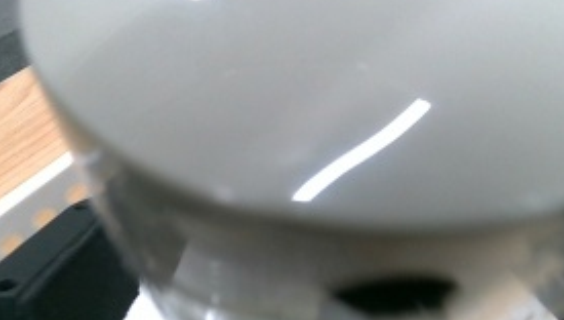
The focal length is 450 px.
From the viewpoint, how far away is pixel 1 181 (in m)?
0.242

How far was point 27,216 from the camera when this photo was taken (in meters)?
0.154

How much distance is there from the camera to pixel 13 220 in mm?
150

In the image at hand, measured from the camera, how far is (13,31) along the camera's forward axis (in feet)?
3.970

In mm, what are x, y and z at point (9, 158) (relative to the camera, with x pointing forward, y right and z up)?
(251, -154, 0)

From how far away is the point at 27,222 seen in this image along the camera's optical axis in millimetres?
155

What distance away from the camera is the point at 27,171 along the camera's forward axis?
0.246 m

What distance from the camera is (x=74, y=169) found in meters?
0.161

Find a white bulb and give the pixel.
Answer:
[361,81]

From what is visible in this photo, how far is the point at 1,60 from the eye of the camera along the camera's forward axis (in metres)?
1.148
